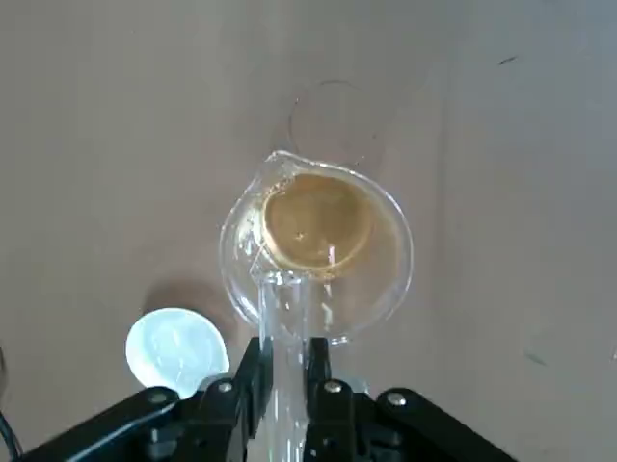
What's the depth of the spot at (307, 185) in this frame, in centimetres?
22.5 centimetres.
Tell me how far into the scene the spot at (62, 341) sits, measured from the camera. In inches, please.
10.6 inches.
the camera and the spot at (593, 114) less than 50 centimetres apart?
Yes.
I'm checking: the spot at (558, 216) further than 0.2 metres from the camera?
Yes.
